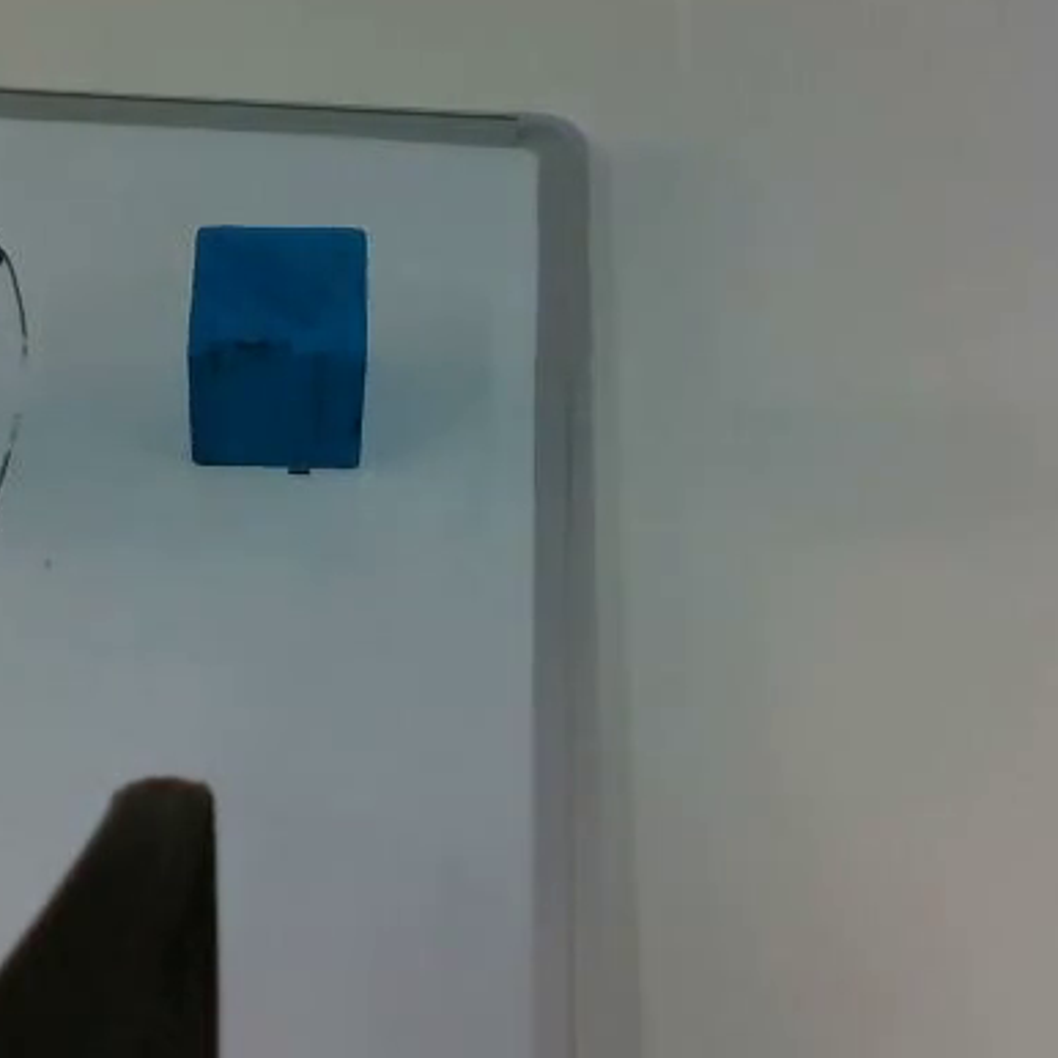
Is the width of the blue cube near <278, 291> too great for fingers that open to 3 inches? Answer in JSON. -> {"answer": false}
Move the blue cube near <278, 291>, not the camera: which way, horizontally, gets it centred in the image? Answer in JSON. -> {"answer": "right"}
